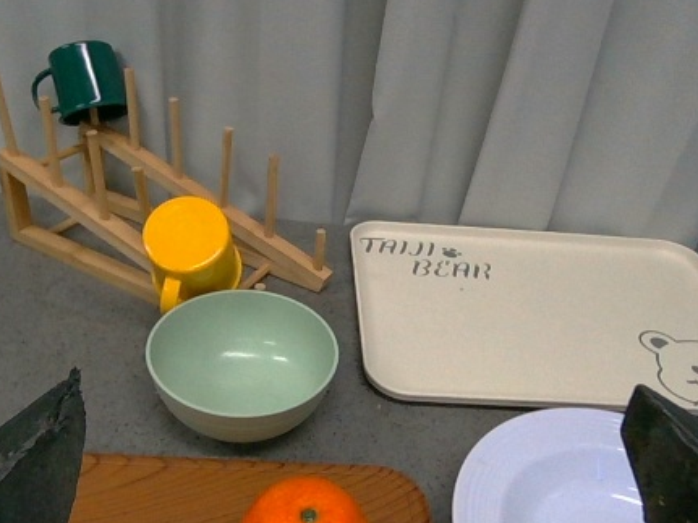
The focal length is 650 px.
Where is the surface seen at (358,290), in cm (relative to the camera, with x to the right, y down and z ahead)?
(0.8, 2.8, 61.8)

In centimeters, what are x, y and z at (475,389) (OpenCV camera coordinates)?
(10.2, 10.5, 53.4)

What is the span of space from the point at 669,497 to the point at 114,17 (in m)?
0.684

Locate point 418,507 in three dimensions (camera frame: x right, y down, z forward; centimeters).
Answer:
(4.4, 15.8, 41.3)

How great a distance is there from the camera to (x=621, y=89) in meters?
0.685

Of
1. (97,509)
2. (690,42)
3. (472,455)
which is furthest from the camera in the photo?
(690,42)

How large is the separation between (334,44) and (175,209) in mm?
254

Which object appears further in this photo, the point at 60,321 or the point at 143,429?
the point at 60,321

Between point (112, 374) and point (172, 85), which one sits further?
point (172, 85)

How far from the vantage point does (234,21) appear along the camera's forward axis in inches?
25.23

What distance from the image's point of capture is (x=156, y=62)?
26.04 inches

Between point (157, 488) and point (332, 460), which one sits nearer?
point (157, 488)

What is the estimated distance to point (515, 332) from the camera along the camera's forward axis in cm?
60.9

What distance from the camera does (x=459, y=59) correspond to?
667mm

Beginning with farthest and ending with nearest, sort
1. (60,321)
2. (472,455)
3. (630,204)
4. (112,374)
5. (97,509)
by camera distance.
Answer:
(630,204) > (60,321) > (112,374) > (472,455) > (97,509)

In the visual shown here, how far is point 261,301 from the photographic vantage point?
514 mm

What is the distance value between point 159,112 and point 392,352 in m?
0.363

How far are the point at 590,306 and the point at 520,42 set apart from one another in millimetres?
265

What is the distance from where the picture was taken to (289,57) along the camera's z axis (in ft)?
2.123

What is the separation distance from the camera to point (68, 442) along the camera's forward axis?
8.7 centimetres

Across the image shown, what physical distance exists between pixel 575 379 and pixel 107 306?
41.7 cm

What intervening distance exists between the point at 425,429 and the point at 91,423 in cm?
24.8

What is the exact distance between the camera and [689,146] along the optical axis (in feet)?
2.348
